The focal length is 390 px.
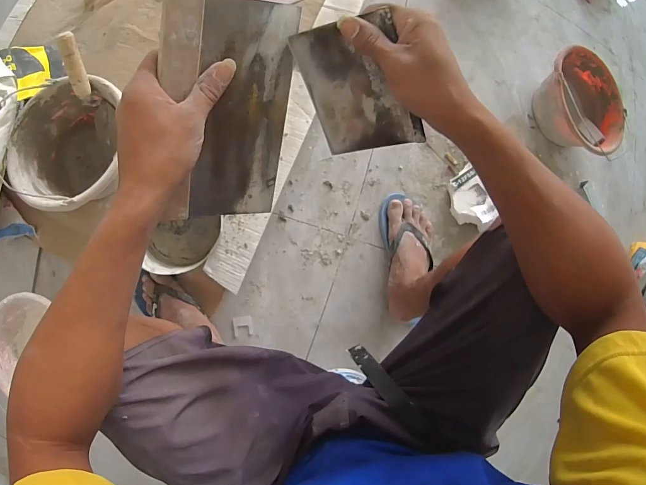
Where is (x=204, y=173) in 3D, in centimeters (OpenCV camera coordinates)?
(-10.3, -6.1, 32.5)

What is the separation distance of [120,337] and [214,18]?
26.1 centimetres

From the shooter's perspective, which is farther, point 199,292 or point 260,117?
point 199,292

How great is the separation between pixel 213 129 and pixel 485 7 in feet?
2.834

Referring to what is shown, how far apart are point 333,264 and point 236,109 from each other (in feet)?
1.618

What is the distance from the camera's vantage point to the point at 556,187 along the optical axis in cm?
26.4

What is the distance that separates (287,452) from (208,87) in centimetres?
40.3

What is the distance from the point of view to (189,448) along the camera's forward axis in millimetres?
332

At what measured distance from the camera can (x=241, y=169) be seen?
13.41 inches

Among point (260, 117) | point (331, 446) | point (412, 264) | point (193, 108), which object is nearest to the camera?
point (193, 108)

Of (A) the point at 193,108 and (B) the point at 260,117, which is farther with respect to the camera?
(B) the point at 260,117

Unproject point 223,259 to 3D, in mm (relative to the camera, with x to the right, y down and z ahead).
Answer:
(-180, 31, 688)

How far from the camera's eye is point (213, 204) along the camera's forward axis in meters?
0.347

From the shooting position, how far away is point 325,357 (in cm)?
75.5

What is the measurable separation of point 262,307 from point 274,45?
0.547 m

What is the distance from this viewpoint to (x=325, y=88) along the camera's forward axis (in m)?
0.317

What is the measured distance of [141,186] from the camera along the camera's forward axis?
0.810ft

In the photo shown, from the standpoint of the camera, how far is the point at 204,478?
0.341 meters

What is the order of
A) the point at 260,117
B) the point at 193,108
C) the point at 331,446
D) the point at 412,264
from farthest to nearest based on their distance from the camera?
the point at 412,264, the point at 331,446, the point at 260,117, the point at 193,108

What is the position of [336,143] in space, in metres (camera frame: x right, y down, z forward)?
(0.014, -0.091, 0.351)

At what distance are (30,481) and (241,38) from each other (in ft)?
1.241

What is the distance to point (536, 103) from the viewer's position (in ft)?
2.553
